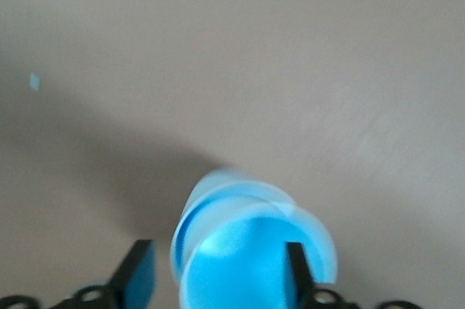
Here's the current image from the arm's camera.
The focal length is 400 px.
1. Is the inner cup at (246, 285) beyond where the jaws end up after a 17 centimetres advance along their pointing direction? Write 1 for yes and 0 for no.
0
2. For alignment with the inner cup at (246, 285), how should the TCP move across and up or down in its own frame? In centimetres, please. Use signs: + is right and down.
[1.2, 4.1]
